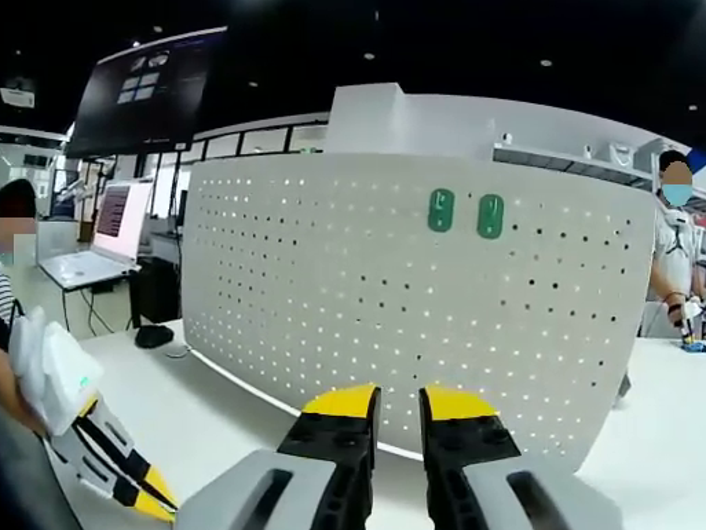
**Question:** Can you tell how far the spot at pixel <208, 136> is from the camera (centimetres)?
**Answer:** 480.5 centimetres

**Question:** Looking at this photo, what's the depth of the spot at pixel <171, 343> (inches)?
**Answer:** 20.5 inches

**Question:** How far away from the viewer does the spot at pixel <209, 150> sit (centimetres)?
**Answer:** 481.0 centimetres

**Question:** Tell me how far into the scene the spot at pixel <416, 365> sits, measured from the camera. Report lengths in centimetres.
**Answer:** 30.8 centimetres

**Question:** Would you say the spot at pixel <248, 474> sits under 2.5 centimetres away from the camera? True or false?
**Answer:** false

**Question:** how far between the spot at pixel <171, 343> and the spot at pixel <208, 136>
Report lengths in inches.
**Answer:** 220.4 inches

